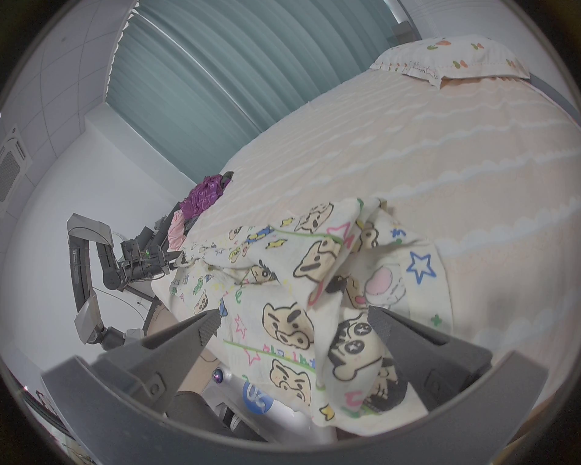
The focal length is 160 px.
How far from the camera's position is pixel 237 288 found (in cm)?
17.5

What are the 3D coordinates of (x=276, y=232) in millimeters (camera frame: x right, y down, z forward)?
(-17, 0, 190)

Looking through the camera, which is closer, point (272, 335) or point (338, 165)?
point (272, 335)

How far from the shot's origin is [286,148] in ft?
1.625

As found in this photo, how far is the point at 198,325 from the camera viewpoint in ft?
0.211

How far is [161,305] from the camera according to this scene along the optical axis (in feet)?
5.898

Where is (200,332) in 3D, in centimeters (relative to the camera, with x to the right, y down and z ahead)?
(-4.5, 5.0, 6.4)

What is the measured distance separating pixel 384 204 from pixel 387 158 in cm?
9.7

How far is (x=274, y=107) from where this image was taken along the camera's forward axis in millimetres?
1289

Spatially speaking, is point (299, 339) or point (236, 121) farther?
point (236, 121)

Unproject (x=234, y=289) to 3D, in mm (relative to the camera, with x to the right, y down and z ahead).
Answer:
(-67, 68, 177)

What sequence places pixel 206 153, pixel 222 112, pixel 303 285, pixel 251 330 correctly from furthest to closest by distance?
pixel 206 153 → pixel 222 112 → pixel 251 330 → pixel 303 285

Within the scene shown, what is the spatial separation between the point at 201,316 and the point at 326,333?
0.258 feet

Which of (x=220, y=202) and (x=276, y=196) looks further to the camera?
(x=220, y=202)

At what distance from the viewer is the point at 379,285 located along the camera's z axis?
0.115 m

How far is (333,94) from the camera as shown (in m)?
0.686

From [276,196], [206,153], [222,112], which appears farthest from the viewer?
[206,153]

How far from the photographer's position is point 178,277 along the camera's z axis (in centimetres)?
43.0

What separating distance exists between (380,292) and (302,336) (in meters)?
0.070

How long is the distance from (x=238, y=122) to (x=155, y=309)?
2.964 meters

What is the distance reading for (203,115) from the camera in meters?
1.404

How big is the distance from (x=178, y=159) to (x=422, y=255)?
2.971 m

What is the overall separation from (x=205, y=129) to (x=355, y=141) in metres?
2.044
